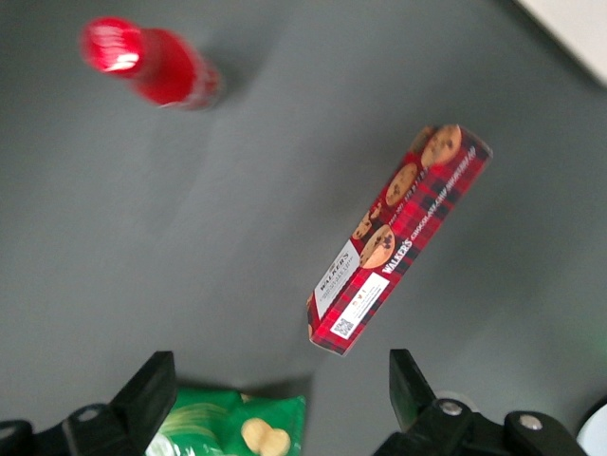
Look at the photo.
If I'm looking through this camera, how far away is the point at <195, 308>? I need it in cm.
The depth is 42.3 centimetres.

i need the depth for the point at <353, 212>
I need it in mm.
Maybe 405 millimetres.

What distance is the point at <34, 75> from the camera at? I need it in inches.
Its depth is about 13.8 inches.

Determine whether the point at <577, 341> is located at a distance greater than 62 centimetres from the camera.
no

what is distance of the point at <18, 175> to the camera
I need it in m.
0.373 metres or so.

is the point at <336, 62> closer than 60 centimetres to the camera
yes

